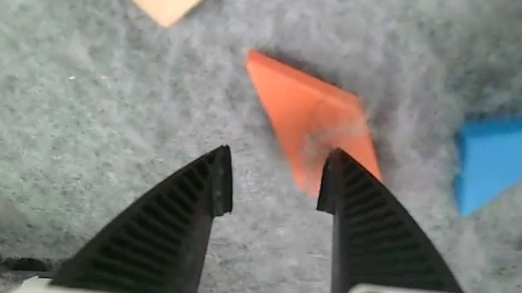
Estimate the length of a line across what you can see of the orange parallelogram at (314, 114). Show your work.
True span ≈ 2.5 cm
Opposite edges: (275, 132), (356, 97)
Span in pixels = √((356 - 275)² + (132 - 97)²) = 88 px
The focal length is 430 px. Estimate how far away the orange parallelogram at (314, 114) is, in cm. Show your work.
Distance = focal length · true span / span in pixels = 430 · 2.5 / 88 = 12.2 cm
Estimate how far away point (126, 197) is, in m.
0.160
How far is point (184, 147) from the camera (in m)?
0.143
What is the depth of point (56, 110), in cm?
13.9
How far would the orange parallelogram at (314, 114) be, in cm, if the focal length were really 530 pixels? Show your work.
Distance = focal length · true span / span in pixels = 530 · 2.5 / 88 = 15.1 cm
